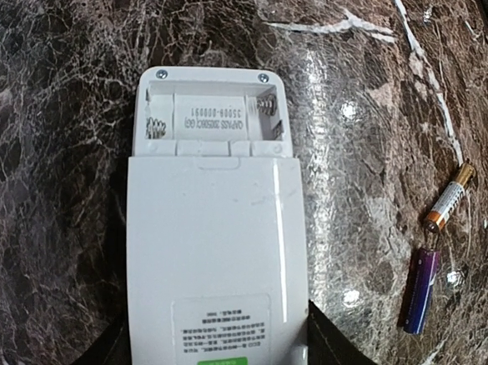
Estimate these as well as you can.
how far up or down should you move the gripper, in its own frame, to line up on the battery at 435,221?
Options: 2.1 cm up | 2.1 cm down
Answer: 2.1 cm up
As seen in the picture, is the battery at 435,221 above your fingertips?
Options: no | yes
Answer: yes
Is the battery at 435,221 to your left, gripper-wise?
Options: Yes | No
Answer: No
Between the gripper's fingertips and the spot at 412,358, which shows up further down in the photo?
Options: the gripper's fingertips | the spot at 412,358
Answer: the spot at 412,358
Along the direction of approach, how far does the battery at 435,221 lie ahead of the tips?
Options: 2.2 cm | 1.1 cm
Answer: 2.2 cm
